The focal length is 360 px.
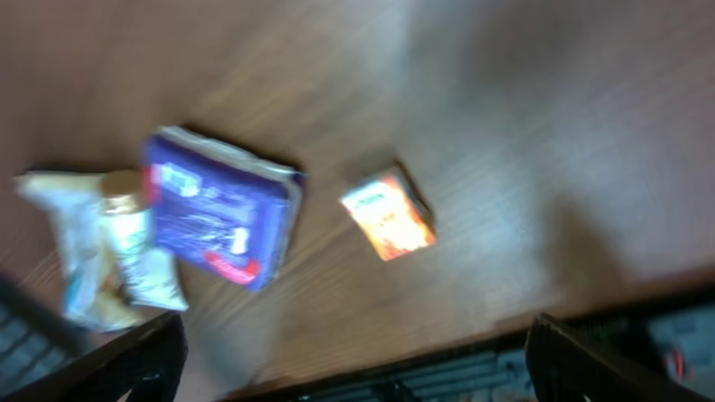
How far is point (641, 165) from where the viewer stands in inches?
10.26

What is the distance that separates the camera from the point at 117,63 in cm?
32.6

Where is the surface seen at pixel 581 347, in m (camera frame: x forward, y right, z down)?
(0.073, 0.046, 0.030)

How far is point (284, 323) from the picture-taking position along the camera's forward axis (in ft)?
1.53

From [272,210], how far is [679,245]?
0.33 metres

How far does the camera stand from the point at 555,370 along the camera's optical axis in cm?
8.2

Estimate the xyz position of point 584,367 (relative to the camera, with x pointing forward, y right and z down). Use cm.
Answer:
(7.2, 4.6, 3.4)

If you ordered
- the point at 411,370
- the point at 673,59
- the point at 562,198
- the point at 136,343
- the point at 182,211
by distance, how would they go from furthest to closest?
the point at 411,370 > the point at 182,211 > the point at 562,198 > the point at 673,59 > the point at 136,343

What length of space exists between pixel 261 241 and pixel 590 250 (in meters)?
0.28

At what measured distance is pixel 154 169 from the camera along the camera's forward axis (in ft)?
1.00

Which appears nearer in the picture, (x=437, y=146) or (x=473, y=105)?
(x=473, y=105)

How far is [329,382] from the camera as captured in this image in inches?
20.10

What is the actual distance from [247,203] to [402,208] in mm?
129

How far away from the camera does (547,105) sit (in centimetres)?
25.6

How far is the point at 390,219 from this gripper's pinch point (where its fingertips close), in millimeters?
210

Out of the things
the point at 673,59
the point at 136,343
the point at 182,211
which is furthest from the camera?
the point at 182,211

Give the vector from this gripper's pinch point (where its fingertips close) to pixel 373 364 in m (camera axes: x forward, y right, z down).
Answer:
(0.371, 0.025, 0.179)

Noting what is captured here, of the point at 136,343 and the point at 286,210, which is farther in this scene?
the point at 286,210

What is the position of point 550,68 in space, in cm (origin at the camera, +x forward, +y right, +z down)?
(24.4, 13.3, -8.9)

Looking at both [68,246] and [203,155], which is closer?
[203,155]

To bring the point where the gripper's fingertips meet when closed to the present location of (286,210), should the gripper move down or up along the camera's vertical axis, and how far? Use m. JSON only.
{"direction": "up", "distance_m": 0.025}

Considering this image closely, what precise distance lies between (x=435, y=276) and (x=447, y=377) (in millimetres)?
145

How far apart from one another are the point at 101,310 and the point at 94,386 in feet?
1.49

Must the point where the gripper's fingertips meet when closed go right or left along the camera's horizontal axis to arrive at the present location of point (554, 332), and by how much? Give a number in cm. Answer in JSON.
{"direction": "right", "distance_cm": 4.7}

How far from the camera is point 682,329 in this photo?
31.4 cm

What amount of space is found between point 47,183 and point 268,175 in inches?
11.08

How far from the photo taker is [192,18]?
0.29 meters
